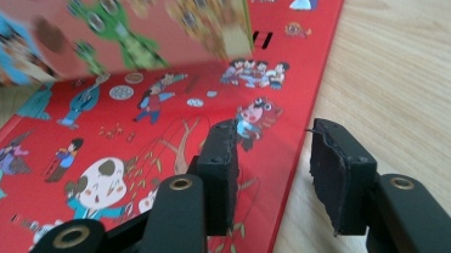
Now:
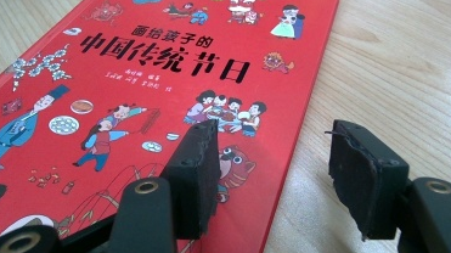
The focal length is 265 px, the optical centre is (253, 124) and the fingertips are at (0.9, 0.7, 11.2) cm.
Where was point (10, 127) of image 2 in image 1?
[79, 97]
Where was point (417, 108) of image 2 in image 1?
[425, 60]
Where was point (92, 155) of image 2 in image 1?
[147, 112]
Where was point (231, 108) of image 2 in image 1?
[259, 69]
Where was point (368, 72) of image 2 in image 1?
[379, 34]
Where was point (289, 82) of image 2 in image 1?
[308, 45]
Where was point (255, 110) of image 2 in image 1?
[280, 68]
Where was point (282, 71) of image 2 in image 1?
[302, 36]
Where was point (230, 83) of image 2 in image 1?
[257, 49]
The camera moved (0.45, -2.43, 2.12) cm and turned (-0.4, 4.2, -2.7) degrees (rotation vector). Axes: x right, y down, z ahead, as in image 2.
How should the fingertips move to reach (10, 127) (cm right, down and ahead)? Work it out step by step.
Match in image 1: (79, 97)
Lens distortion: small
Without the rotation = (79, 97) rotated by (0.4, -4.2, 2.7) degrees = (51, 85)
Parallax in y = 85 − 127 = -42 px
Pixels from centre = 85 − 124 = -39 px
Depth = (focal length × move down − pixels from centre × move ahead) ÷ parallax = (265 × (-2.43) − (-39) × 2.12) ÷ (-42) = (-643.95 − (-82.68)) ÷ (-42) = -561.27 ÷ (-42) = 13.4 cm
Right of the camera = (x − centre x) × depth ÷ focal length = (10 − 253) × 13.4 ÷ 265 = -12.3 cm
Down from the camera = (y − centre y) × depth ÷ focal length = (127 − 124) × 13.4 ÷ 265 = 0.2 cm
Offset = (right, down, depth) − fingertips = (-12.3, 0.2, 13.4) − (0.9, 0.7, 11.2) = (-13.2, -0.5, 2.2) cm
Between the fingers? no
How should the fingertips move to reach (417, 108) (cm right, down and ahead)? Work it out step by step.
Match in image 1: (425, 60)
Lens distortion: small
Without the rotation = (425, 60) rotated by (0.4, -4.2, 2.7) degrees = (402, 68)
Parallax in y = 68 − 108 = -40 px
Pixels from centre = 68 − 124 = -56 px
Depth = (focal length × move down − pixels from centre × move ahead) ÷ parallax = (265 × (-2.43) − (-56) × 2.12) ÷ (-40) = (-643.95 − (-118.72)) ÷ (-40) = -525.23 ÷ (-40) = 13.1 cm
Right of the camera = (x − centre x) × depth ÷ focal length = (417 − 253) × 13.1 ÷ 265 = 8.1 cm
Down from the camera = (y − centre y) × depth ÷ focal length = (108 − 124) × 13.1 ÷ 265 = -0.8 cm
Offset = (right, down, depth) − fingertips = (8.1, -0.8, 13.1) − (0.9, 0.7, 11.2) = (7.2, -1.5, 1.9) cm
Between the fingers? no
